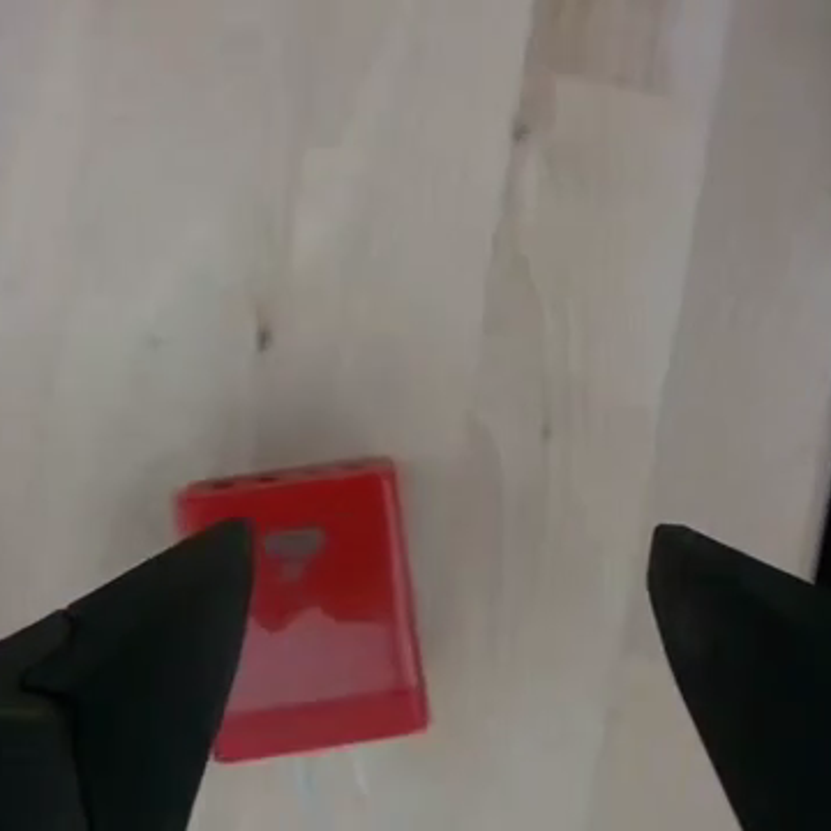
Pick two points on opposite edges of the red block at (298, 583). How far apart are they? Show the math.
True span: about 5.6 cm
Edge pixels: (283, 472), (322, 748)
Span in the image = sqrt((322 - 283)^2 + (748 - 472)^2) = 279 px
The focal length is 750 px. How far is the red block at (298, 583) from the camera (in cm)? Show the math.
Depth = focal length * true span / span in the image = 750 * 5.6 / 279 = 15.1 cm
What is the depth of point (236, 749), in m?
0.147
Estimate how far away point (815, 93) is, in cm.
17.9
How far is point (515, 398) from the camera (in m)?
0.176
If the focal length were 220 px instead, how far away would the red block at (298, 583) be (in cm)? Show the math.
Depth = focal length * true span / span in the image = 220 * 5.6 / 279 = 4.4 cm
